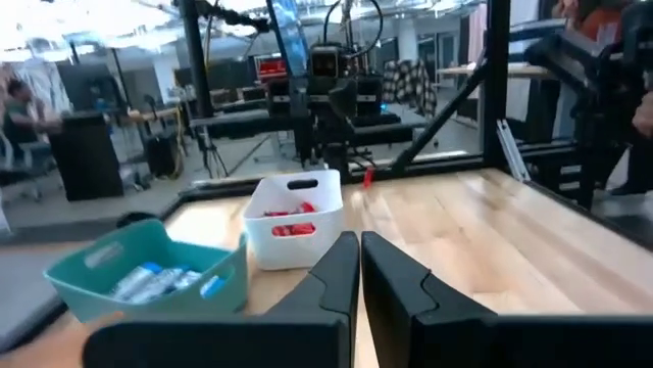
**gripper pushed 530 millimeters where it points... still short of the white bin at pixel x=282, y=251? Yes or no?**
no

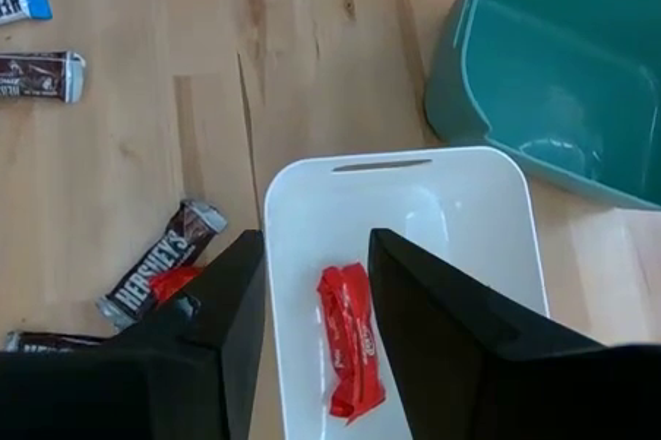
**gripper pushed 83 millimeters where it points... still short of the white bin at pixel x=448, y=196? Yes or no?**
yes

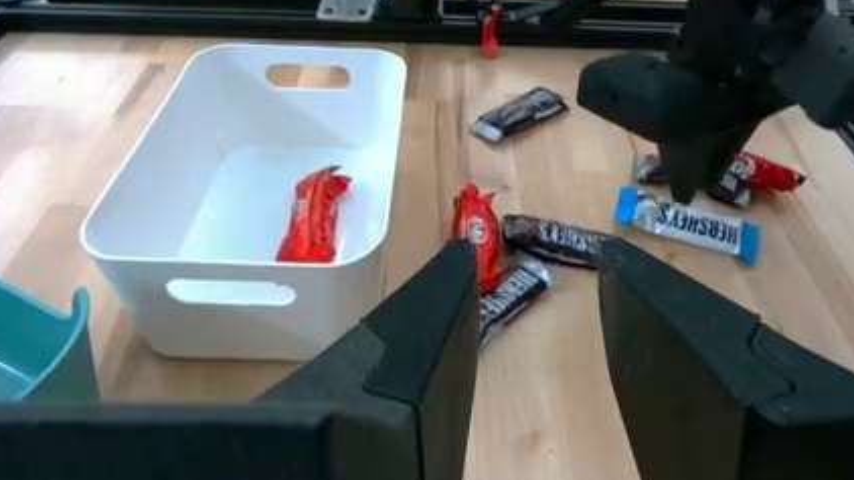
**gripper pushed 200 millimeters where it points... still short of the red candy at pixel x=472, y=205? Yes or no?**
yes

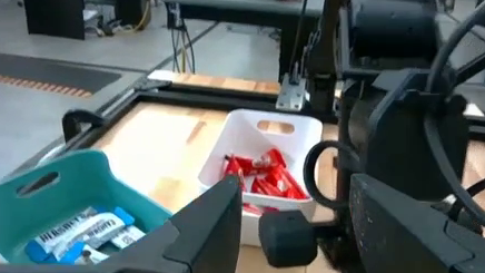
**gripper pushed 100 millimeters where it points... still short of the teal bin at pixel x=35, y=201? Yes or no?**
yes

